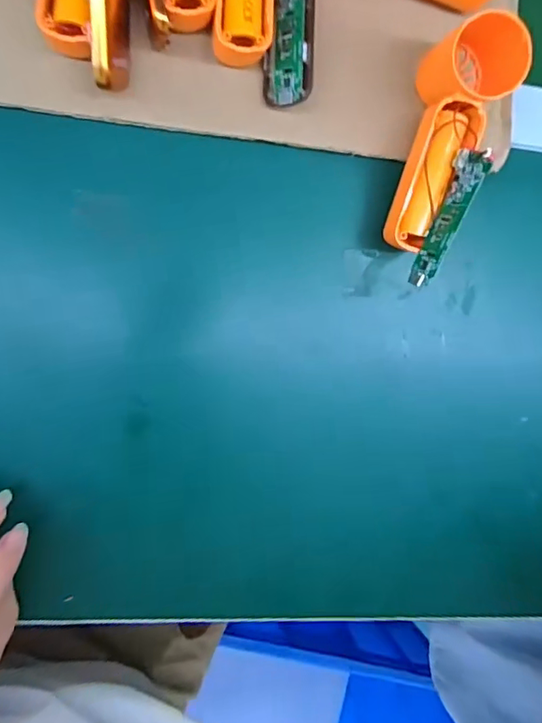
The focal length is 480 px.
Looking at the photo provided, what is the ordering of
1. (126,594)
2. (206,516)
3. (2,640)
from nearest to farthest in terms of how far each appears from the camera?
(2,640), (126,594), (206,516)

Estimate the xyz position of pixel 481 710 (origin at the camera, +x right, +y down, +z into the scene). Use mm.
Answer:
(223, 368, 617)

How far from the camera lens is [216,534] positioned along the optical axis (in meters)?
0.447

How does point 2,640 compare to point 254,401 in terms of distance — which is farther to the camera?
point 254,401

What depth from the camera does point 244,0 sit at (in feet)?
0.739

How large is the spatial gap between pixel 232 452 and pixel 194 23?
1.154 feet

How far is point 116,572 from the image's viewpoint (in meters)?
0.381

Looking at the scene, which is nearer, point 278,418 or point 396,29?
point 396,29

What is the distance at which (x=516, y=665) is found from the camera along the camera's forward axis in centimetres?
58.0

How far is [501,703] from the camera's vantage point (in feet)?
1.952

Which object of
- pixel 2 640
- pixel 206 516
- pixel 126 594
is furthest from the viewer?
pixel 206 516

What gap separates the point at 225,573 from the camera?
445 mm

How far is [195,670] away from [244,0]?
0.531 metres

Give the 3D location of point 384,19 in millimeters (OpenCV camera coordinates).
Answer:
(68, -210, 270)

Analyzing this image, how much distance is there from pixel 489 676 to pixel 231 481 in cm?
38.2

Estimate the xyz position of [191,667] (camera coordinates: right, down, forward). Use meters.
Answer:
(-0.075, 0.265, 0.477)

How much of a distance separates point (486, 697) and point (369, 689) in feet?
1.349

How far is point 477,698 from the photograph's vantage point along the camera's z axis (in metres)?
0.621

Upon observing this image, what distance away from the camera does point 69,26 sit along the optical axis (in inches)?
8.32

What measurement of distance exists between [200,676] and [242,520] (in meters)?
0.150

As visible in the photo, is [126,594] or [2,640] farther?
[126,594]

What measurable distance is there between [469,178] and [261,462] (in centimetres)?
31.5

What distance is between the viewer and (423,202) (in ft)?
0.882
